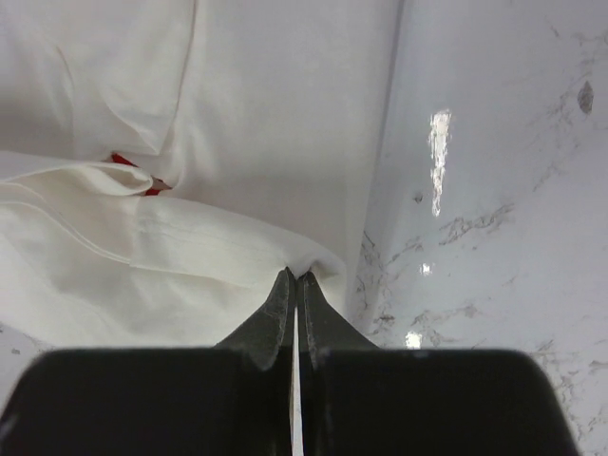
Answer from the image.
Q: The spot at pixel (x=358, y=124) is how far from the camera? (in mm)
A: 180 mm
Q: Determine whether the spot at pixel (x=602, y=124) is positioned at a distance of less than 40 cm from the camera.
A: yes
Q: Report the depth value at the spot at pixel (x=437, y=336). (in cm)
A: 22.7 cm
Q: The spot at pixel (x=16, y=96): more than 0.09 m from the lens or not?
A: yes
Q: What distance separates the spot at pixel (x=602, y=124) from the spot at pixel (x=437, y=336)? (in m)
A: 0.138 m
